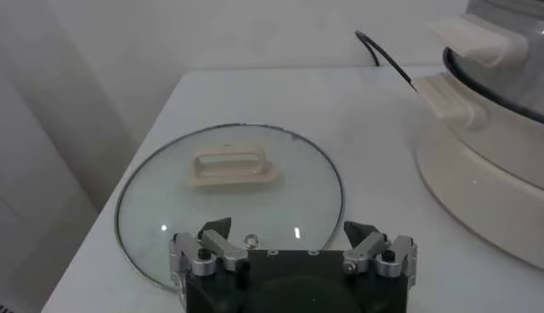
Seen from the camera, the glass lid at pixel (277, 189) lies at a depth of 0.356 meters.
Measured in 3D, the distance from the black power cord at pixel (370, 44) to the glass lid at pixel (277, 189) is 0.435 meters.
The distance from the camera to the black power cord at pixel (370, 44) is 0.610 meters.
